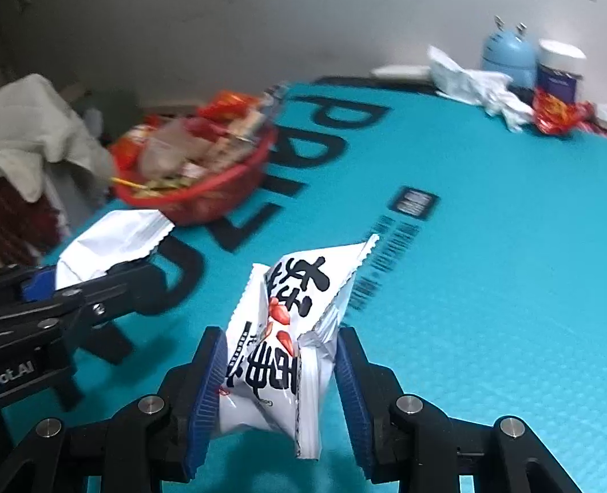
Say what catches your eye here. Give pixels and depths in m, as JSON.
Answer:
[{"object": "white packet", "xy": [111, 241], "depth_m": 0.139}]

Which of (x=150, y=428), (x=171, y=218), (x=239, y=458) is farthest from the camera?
(x=171, y=218)

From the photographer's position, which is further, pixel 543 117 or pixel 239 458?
pixel 543 117

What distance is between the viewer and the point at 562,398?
0.502ft

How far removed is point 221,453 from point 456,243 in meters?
0.225

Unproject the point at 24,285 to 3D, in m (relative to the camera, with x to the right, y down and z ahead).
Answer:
(-0.135, 0.019, 0.131)

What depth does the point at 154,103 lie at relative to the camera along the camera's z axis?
1.087 m

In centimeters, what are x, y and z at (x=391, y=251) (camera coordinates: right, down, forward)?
(6.8, 0.4, 27.0)

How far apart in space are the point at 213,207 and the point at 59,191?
58.6 cm

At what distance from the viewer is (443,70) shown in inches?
16.60

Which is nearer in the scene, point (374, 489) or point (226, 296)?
point (374, 489)

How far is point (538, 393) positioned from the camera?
161 mm

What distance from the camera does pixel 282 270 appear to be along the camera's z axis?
11.8 centimetres

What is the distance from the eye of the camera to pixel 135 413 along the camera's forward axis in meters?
0.069

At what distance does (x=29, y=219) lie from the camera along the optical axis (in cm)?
63.5

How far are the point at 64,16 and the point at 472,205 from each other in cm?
170.2

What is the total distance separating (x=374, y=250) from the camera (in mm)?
273

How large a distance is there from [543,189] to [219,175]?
1.001ft
